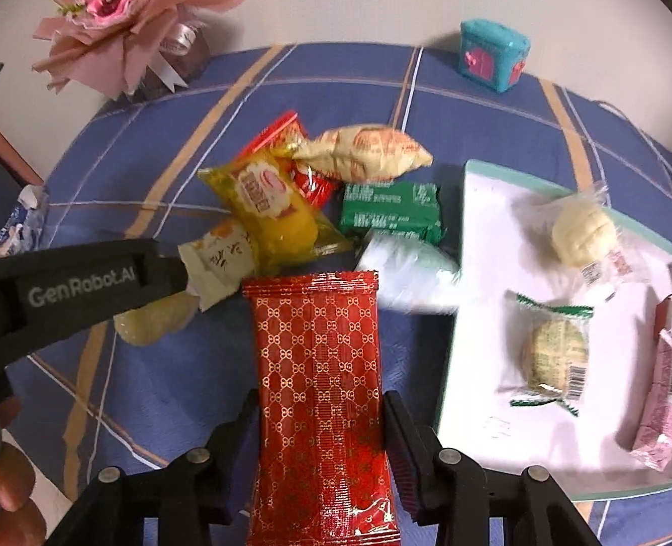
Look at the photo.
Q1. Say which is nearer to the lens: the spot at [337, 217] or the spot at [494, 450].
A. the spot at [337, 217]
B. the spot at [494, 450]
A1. B

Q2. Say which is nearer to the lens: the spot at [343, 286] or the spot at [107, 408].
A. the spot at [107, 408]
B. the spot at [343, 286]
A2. B

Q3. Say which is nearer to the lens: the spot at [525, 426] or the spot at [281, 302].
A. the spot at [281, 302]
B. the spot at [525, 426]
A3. A

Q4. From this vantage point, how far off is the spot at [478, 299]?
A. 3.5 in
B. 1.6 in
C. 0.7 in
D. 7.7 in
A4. D

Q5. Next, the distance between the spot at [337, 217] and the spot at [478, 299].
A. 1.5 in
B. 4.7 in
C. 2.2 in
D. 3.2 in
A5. B

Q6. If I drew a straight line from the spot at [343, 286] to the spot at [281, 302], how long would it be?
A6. 1.0 in

